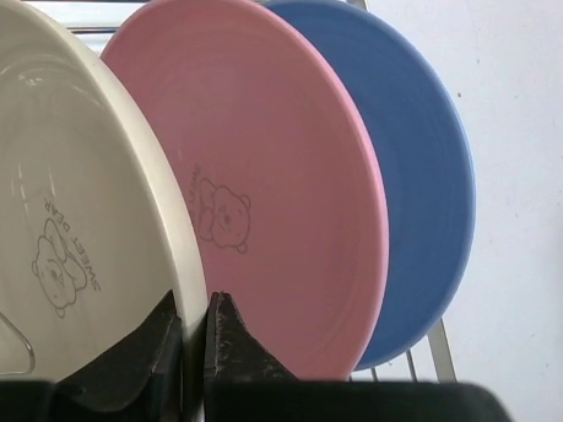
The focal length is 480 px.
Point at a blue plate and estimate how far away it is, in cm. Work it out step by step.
Location: (428, 171)
Edges: (348, 4), (430, 328)
Apparent size = √((430 - 348)² + (328 - 4)²) = 334 px
True size ≈ 14.8 cm
Distance from the camera = focal length · true size / apparent size = 480 · 14.8 / 334 = 21.3 cm
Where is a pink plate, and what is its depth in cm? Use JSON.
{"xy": [275, 158], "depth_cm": 19.6}
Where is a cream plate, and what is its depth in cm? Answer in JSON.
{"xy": [17, 158], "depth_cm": 19.5}
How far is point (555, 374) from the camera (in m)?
0.647
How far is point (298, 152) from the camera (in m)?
0.184
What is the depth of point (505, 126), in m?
0.628
